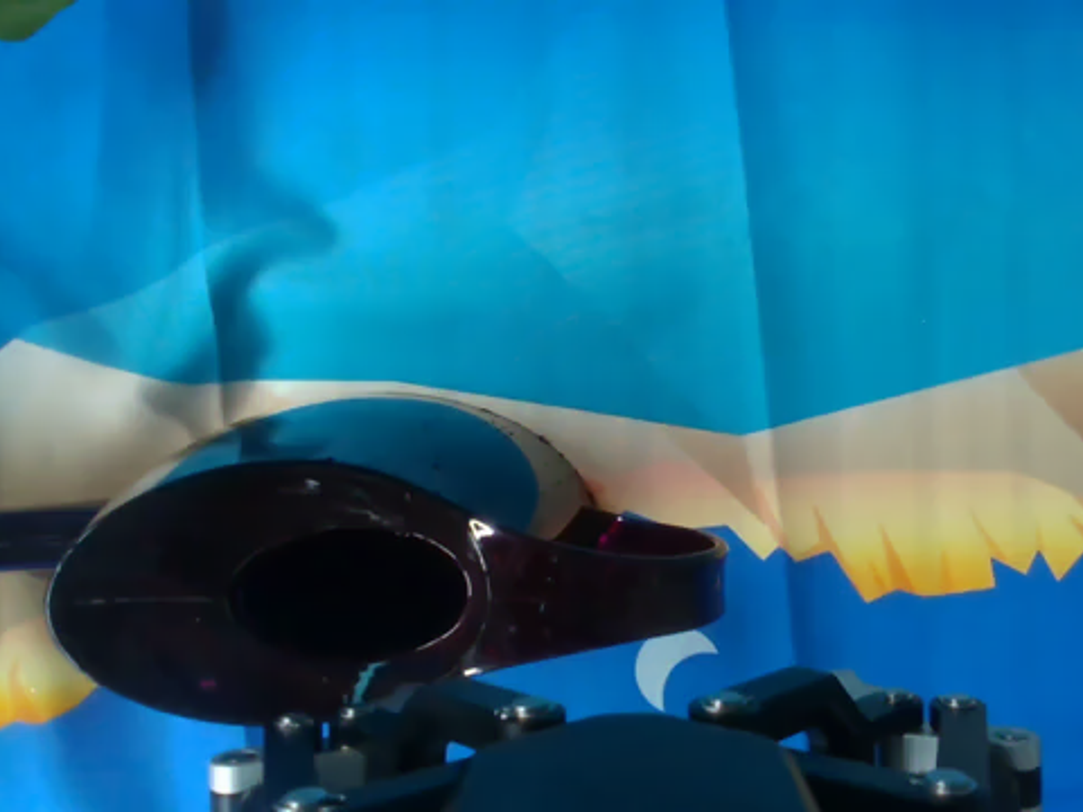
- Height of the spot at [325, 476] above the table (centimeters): 14.3
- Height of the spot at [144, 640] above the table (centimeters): 15.3
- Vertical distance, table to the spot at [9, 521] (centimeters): 7.1
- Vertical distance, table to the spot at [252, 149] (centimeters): 0.0
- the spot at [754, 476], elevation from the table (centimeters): 0.0
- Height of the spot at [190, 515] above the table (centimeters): 15.1
